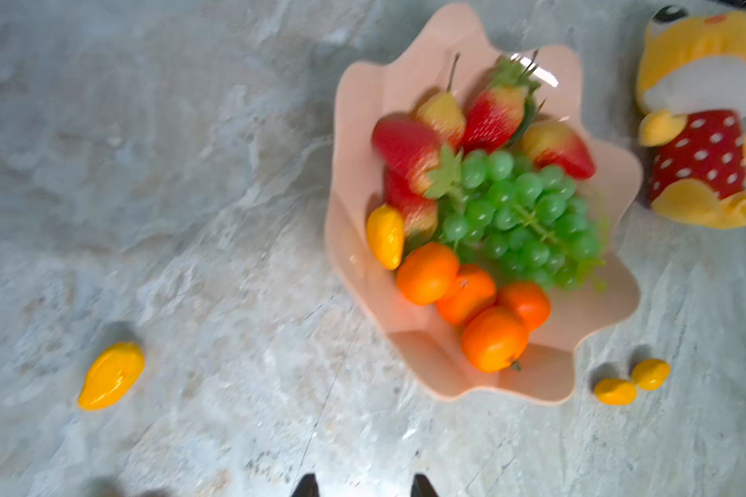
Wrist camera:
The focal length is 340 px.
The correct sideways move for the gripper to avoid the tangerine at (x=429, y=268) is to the left.
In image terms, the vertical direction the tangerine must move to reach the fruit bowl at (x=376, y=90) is up.
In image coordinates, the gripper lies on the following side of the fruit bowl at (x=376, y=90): left.
